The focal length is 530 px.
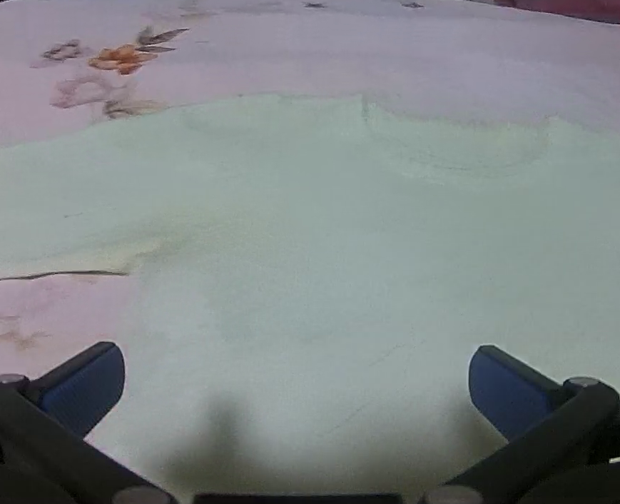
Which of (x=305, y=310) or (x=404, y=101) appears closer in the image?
(x=305, y=310)

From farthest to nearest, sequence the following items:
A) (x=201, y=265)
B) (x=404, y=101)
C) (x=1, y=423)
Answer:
(x=404, y=101)
(x=201, y=265)
(x=1, y=423)

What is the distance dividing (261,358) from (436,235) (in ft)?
0.405

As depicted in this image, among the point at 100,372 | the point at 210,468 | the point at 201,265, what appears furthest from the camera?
the point at 201,265

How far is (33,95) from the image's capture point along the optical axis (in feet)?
1.253

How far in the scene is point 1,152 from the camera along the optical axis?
340mm

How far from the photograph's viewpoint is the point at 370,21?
467 millimetres

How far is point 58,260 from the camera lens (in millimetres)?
278

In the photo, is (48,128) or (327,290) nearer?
(327,290)

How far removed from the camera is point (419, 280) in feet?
0.910

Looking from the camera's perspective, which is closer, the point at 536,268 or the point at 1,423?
the point at 1,423

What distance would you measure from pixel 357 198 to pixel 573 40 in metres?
0.353

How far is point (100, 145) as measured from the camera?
0.345 meters

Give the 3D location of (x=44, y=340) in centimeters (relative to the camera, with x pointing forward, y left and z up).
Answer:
(24.5, 13.5, -4.7)

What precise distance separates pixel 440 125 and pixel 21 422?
34.3 centimetres

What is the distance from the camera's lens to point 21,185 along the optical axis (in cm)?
31.6

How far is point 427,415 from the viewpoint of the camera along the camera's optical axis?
228 millimetres

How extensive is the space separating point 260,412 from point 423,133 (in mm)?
226

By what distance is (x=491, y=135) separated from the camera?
36.0 cm

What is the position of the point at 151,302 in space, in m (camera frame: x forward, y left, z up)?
(0.263, 0.081, -0.026)

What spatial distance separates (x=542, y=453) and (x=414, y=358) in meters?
0.175

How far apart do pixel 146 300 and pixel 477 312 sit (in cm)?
17.1

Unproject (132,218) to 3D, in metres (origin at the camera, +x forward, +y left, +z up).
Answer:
(0.299, 0.104, 0.019)
